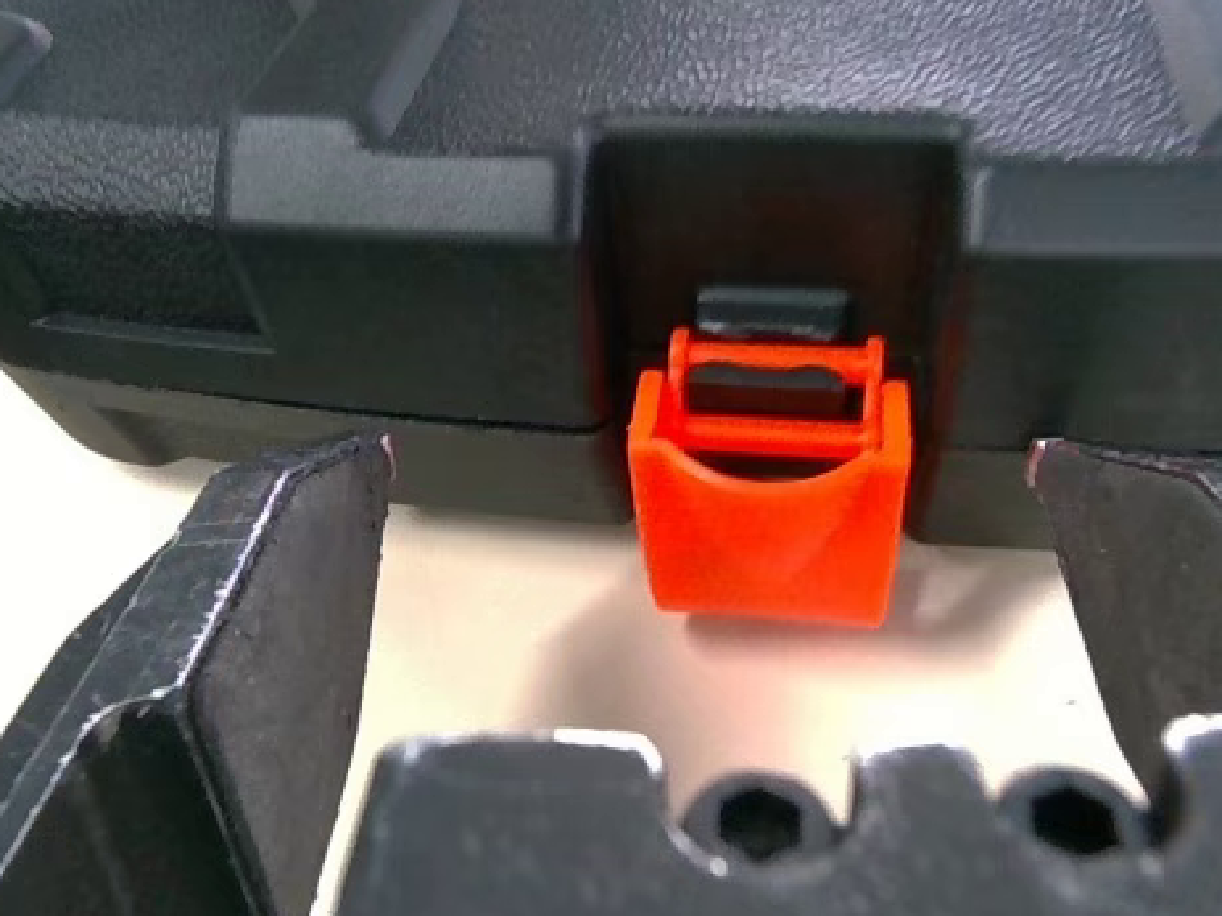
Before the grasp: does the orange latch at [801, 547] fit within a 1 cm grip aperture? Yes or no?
no

